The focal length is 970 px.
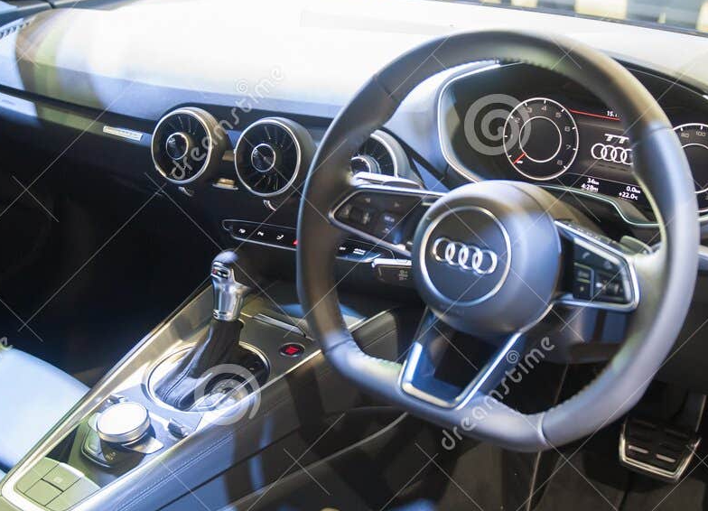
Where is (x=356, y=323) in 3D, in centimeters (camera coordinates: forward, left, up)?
(191, 0, -13)

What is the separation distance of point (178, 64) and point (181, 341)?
0.62m

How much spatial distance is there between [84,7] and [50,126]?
34 centimetres

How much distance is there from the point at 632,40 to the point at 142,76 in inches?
41.7

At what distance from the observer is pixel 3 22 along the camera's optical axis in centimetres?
250

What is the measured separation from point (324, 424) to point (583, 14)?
1.03 m

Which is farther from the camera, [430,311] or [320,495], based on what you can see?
[320,495]

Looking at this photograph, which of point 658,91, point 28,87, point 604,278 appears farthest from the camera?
point 28,87

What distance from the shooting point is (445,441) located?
6.88ft

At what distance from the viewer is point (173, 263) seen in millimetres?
2595

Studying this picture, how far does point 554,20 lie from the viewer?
2.09 meters

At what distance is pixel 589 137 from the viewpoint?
1.64 m

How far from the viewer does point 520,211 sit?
4.21ft

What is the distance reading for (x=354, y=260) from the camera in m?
1.90

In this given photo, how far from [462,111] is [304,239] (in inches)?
18.0

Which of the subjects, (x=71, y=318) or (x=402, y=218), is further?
(x=71, y=318)

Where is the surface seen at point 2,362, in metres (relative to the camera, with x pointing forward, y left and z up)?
(2.02, 0.73, -0.22)

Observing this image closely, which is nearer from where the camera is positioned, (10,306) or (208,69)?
(208,69)

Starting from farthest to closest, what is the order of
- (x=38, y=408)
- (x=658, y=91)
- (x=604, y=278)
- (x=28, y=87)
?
1. (x=28, y=87)
2. (x=38, y=408)
3. (x=658, y=91)
4. (x=604, y=278)

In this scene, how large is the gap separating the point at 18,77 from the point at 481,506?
1.51m

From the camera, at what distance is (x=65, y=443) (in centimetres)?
172

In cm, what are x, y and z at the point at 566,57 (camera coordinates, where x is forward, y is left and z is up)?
(123, -27, 25)

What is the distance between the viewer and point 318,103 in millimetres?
1948
